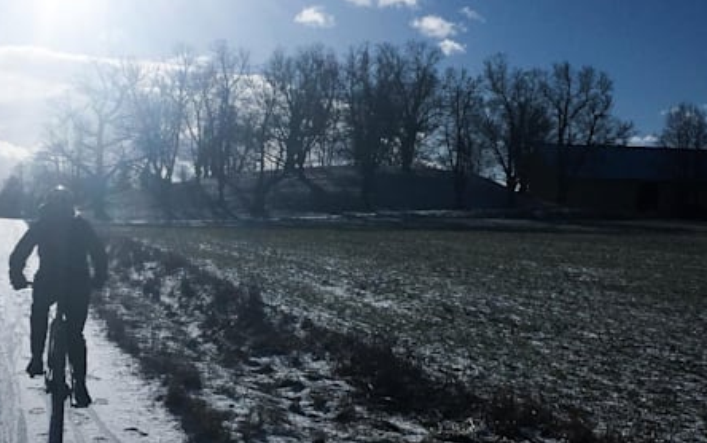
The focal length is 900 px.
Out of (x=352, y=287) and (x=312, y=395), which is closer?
(x=312, y=395)

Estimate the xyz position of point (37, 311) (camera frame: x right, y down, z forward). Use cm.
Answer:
(-274, 78, 781)

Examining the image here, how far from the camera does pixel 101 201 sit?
209 ft

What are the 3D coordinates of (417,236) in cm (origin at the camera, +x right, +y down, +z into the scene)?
(377, 91, 5259)

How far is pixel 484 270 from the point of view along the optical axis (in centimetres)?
2888

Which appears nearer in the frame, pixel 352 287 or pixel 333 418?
pixel 333 418

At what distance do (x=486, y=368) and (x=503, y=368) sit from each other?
227 millimetres

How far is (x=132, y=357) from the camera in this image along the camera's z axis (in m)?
11.4

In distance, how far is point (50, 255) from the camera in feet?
25.2

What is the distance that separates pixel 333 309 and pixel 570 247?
29708 millimetres

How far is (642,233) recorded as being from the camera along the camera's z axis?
6553 cm

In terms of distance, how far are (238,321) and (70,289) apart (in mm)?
6951

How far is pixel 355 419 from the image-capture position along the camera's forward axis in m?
8.44

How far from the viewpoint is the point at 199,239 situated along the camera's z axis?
4238 cm

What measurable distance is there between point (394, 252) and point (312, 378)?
26328mm

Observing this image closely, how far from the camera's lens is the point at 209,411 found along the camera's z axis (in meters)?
8.08

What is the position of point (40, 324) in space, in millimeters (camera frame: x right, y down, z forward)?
(-2741, 903, 7881)

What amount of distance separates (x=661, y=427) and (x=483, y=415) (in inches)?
69.3

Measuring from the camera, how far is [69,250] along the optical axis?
7700 millimetres

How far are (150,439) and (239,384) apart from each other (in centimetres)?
258

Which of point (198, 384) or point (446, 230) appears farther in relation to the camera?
point (446, 230)

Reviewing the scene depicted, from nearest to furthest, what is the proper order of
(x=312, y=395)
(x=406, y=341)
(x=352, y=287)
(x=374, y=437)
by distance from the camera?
(x=374, y=437) < (x=312, y=395) < (x=406, y=341) < (x=352, y=287)

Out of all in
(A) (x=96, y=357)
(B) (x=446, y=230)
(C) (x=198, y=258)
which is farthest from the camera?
(B) (x=446, y=230)
